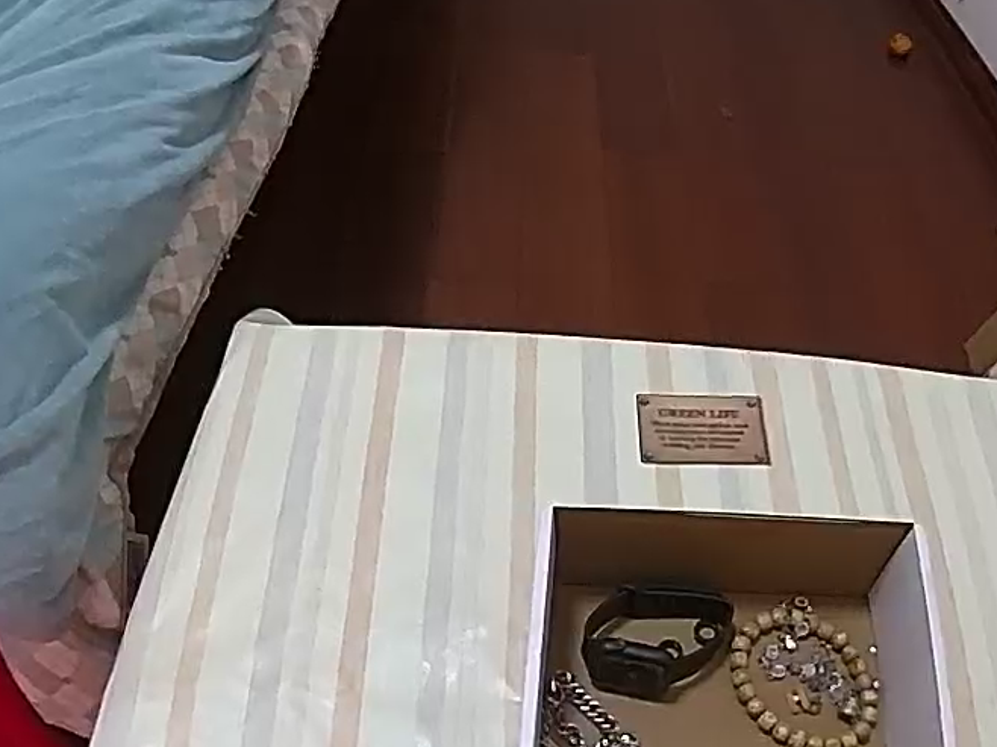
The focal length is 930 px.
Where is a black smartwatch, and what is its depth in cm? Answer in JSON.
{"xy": [620, 664], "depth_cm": 42.1}
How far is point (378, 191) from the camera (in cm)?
136.0
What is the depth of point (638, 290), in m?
1.22
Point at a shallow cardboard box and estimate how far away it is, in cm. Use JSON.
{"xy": [864, 568], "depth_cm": 43.7}
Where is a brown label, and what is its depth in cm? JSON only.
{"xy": [679, 425], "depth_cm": 52.9}
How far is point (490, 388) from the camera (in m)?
0.55
